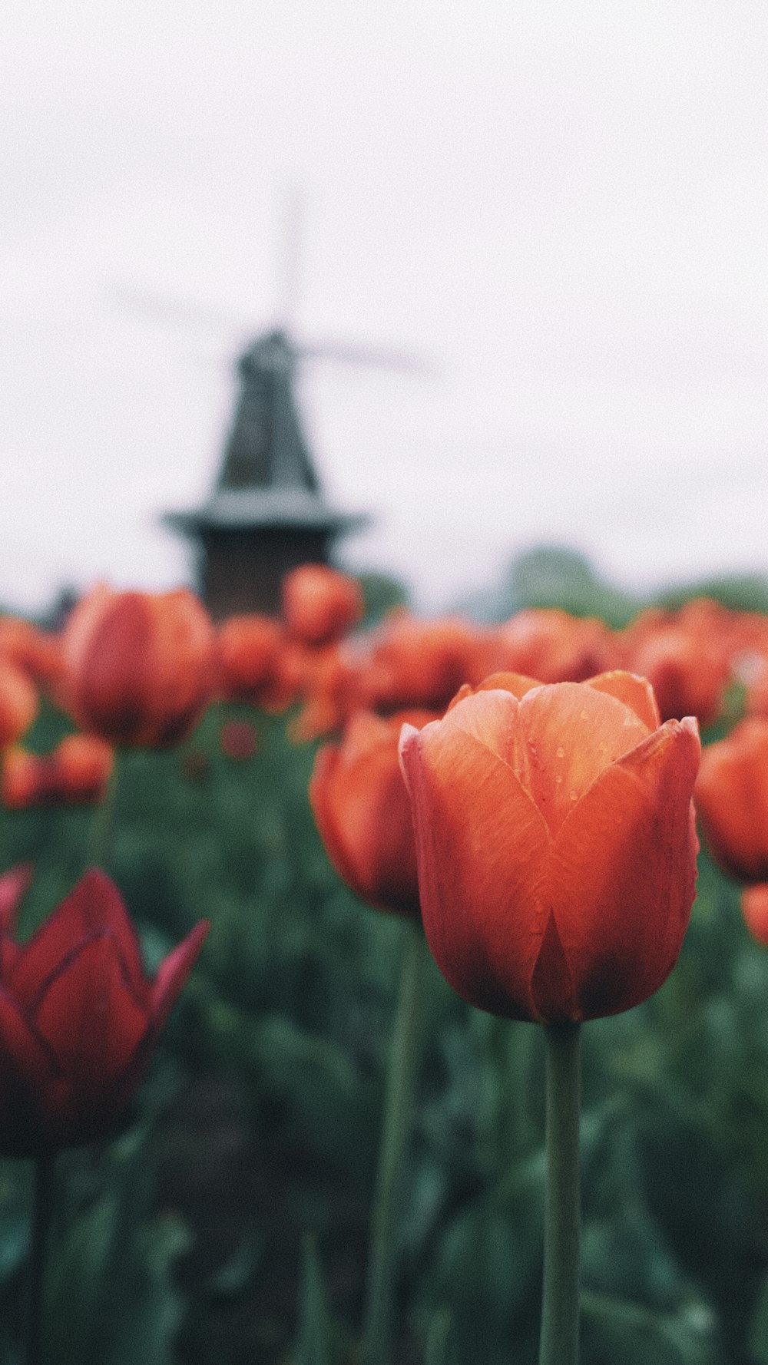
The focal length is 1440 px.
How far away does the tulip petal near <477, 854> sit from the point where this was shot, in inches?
~10.5 in
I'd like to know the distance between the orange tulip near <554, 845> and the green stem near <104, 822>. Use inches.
~13.0 in
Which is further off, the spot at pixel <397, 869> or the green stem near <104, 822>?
the green stem near <104, 822>
